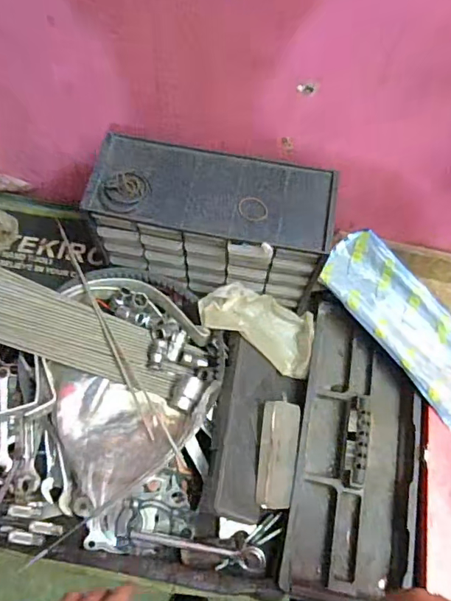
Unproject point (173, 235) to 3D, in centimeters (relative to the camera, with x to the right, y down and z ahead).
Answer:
(-6.4, -8.0, 57.6)

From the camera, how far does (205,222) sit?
561 mm

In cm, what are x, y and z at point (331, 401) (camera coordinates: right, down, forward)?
(15.2, 14.5, 67.0)

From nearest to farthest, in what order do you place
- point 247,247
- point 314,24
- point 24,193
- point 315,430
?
1. point 314,24
2. point 247,247
3. point 315,430
4. point 24,193

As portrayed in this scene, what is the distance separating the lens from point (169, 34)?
516 mm

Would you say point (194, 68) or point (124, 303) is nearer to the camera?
point (194, 68)

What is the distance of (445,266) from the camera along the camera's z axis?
74.5cm

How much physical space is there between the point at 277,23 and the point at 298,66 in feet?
0.16

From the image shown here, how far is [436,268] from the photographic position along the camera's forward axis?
749mm

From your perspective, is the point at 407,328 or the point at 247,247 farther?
the point at 407,328

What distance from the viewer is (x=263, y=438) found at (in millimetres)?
593

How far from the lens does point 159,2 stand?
0.49 m

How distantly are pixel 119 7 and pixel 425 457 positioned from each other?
2.147 ft

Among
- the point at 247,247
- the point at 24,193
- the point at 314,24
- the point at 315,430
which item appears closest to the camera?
the point at 314,24

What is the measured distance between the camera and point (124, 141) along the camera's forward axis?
0.58m

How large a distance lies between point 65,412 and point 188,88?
0.43 m

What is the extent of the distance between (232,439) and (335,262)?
0.945 feet

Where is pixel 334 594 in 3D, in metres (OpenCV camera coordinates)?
(0.129, 0.347, 0.554)

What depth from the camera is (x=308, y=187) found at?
0.57 m

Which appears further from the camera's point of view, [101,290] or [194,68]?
[101,290]

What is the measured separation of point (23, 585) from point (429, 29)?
1463 mm

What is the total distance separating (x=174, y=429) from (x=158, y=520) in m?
0.11

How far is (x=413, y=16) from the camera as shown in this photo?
1.461 feet
